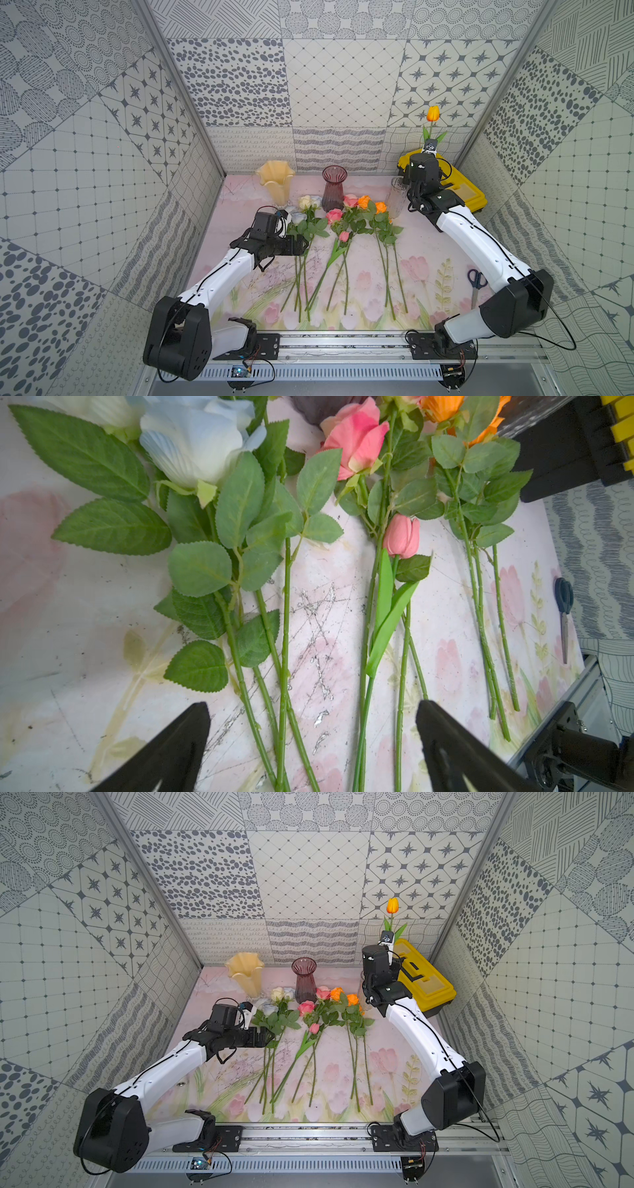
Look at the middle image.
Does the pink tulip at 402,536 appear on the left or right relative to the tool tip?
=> That's right.
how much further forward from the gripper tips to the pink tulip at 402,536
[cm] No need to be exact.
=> Close to 16 centimetres.
